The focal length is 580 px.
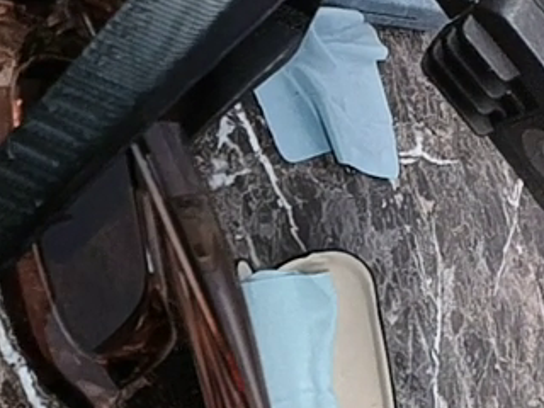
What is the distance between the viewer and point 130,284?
8.4 cm

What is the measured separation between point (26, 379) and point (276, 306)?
125 mm

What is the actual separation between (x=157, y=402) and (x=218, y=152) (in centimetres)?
23.6

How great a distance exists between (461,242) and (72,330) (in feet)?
1.24

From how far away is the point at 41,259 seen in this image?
8.3cm

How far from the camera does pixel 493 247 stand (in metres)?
0.44

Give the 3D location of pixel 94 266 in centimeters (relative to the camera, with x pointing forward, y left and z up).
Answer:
(8.3, 2.6, -0.9)

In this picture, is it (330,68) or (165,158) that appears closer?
(165,158)

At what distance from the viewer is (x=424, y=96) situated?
1.433ft

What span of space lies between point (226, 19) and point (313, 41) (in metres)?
0.30

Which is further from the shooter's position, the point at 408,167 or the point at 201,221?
the point at 408,167

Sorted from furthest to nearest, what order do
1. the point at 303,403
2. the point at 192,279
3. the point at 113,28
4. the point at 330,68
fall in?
the point at 330,68 → the point at 303,403 → the point at 192,279 → the point at 113,28

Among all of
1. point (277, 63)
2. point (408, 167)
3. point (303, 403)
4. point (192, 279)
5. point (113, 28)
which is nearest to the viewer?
point (113, 28)

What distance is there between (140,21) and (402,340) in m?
0.33

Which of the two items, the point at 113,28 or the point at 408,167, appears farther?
the point at 408,167

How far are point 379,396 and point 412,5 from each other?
10.80 inches

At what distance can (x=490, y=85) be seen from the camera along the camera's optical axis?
0.329ft

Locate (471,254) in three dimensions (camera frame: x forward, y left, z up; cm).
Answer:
(42.4, -15.2, -3.6)

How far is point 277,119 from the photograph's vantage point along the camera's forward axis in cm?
34.1

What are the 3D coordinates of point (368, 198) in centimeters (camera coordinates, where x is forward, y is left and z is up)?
(37.0, -6.1, 0.4)

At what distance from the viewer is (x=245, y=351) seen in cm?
8.7

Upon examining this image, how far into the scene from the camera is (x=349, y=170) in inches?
14.41

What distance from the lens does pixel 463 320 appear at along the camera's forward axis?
1.314ft
